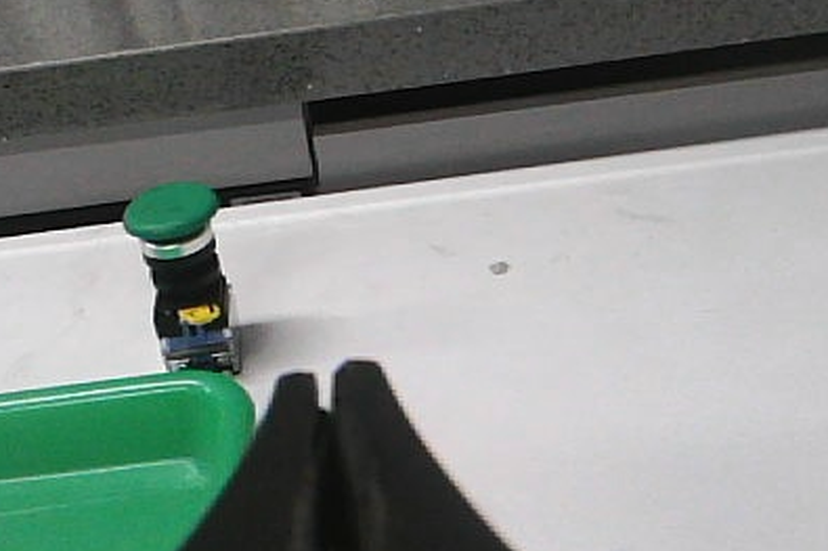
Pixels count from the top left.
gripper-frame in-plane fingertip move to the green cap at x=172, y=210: left by 6 centimeters; down by 9 centimeters
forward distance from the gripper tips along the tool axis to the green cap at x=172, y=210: 28 centimeters
